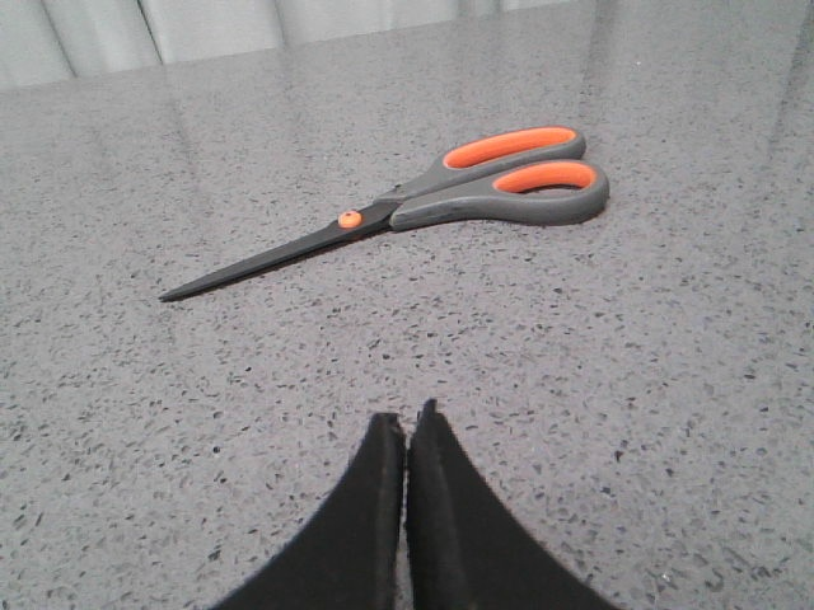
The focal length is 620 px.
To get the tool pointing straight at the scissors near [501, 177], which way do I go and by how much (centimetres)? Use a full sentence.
For a straight-on approach to the scissors near [501, 177], shift the end effector 4.5cm to the right and 1.7cm up.
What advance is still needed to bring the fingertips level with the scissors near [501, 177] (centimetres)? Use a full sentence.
Depth-wise, along the approach, the scissors near [501, 177] lie in front of the fingers by 18.0cm.
